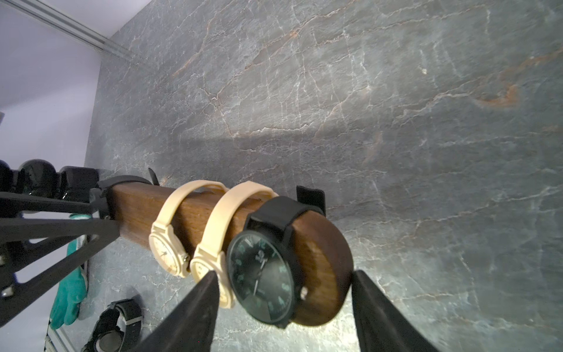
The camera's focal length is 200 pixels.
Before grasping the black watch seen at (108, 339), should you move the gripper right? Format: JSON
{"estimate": false}
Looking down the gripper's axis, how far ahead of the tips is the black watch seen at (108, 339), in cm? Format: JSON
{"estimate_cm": 9.4}
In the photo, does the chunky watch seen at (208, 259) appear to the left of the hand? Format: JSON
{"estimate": true}
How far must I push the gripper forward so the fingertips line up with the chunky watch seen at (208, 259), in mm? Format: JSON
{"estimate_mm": 11}
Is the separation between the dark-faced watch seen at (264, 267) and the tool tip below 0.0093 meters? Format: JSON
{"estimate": false}
